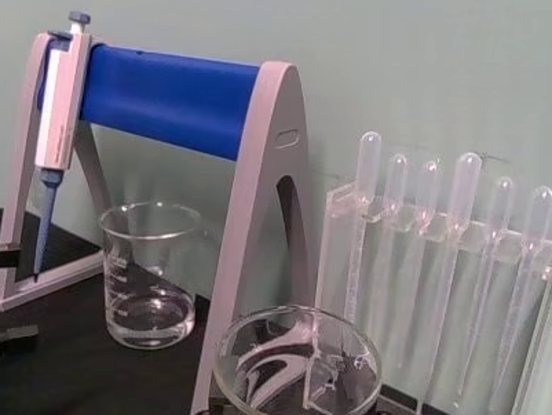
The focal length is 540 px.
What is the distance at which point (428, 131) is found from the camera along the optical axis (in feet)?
1.335

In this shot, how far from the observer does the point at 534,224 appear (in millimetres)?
328

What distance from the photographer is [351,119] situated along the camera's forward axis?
1.454 feet

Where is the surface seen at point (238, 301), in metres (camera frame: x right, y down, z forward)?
(-0.027, 0.067, 0.389)

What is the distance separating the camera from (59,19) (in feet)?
2.117

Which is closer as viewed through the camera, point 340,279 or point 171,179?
point 340,279

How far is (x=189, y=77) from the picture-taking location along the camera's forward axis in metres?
0.412

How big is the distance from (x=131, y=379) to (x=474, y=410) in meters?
0.286

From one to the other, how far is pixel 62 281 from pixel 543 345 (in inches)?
18.73

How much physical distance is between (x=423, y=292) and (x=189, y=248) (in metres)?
0.207

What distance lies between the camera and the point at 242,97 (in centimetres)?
38.4

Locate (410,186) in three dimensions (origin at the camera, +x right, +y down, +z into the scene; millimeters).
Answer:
(92, -14, 371)

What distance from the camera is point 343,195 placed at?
398mm

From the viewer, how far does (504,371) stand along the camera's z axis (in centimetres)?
41.4

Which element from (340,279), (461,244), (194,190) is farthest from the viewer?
(194,190)

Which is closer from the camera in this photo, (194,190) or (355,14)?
(355,14)

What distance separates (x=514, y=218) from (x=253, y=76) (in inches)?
8.02

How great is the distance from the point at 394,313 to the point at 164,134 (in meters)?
0.242

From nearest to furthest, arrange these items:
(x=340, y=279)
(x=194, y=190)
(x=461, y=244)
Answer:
1. (x=461, y=244)
2. (x=340, y=279)
3. (x=194, y=190)

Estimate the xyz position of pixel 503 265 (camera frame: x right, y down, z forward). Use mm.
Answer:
(168, 43, 402)

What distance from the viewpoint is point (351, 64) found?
431mm

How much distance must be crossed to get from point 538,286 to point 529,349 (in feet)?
0.167

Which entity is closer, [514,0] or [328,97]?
[514,0]
